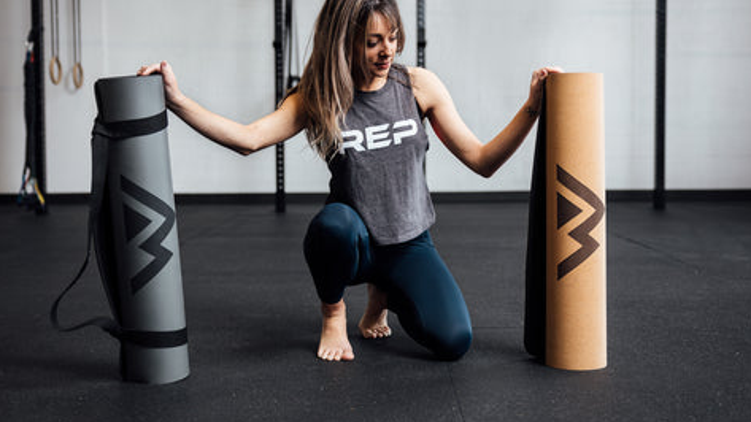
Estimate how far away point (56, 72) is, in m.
5.338
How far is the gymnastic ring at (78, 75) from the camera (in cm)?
531.4
